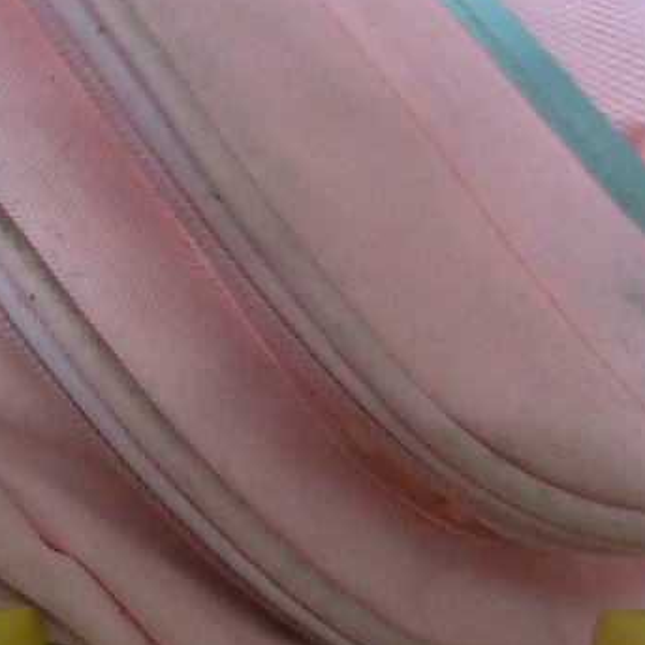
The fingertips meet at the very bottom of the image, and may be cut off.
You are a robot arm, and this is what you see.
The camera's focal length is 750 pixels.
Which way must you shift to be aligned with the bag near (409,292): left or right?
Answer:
Right
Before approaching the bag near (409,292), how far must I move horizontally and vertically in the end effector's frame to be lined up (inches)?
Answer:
Right by 0.4 in, then up by 1.6 in
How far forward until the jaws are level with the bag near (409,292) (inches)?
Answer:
Around 0.7 in
